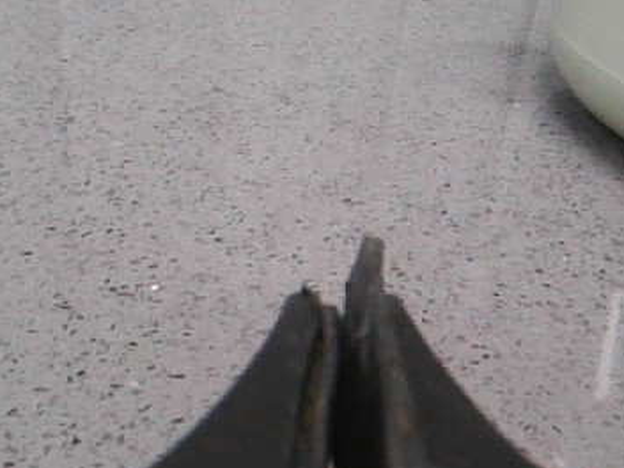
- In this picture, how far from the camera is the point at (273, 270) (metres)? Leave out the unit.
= 0.257
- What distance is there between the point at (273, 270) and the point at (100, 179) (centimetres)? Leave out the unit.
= 7.4
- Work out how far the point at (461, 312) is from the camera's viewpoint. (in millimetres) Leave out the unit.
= 248
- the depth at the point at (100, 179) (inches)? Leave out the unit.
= 11.5
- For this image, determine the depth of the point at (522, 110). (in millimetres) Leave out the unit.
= 378
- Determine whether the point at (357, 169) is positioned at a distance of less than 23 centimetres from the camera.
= no
